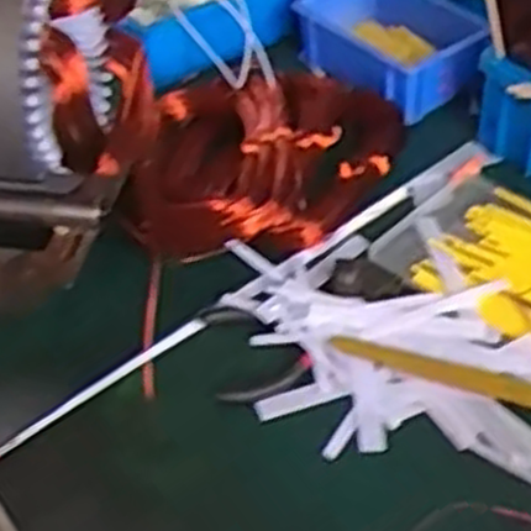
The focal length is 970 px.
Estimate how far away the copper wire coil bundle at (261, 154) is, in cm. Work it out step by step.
Opposite edges: (132, 167), (393, 162)
True size ≈ 18.9 cm
Size in the image = √((393 - 132)² + (167 - 162)²) = 261 px
Depth = focal length × true size / size in the image = 970 × 18.9 / 261 = 70.2 cm
